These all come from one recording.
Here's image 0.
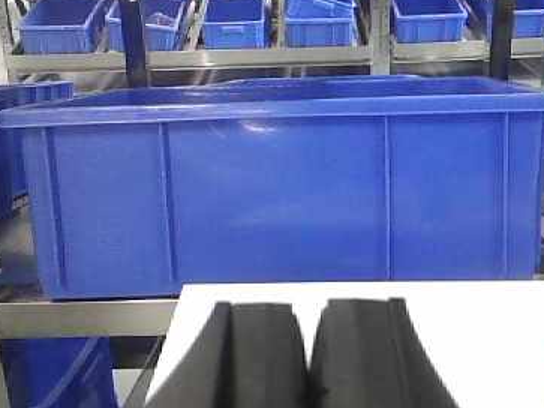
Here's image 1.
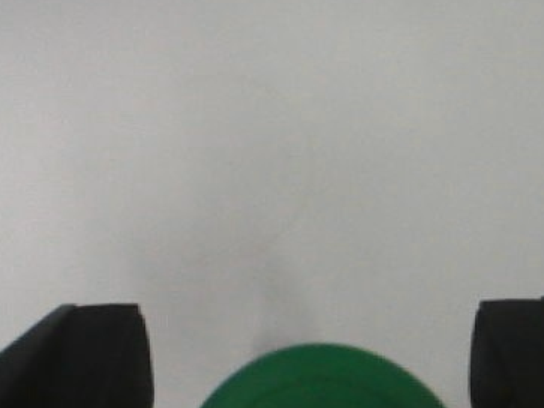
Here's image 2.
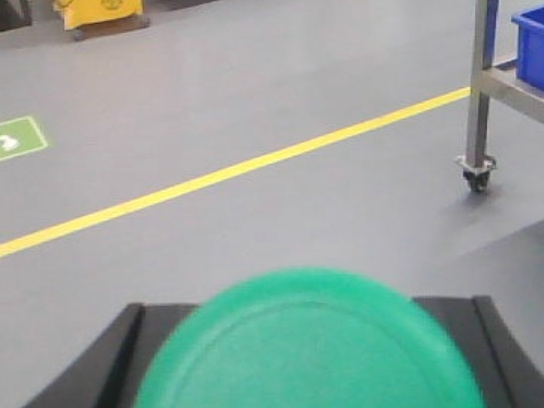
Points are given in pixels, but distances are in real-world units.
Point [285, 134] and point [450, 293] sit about 88.7 centimetres from each other.
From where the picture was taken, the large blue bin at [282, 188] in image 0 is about 61.9 centimetres away.
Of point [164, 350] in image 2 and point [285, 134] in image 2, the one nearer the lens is point [164, 350] in image 2.
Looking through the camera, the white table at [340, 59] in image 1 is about 19.7 centimetres away.
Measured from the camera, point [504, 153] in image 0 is 59.7 centimetres away.
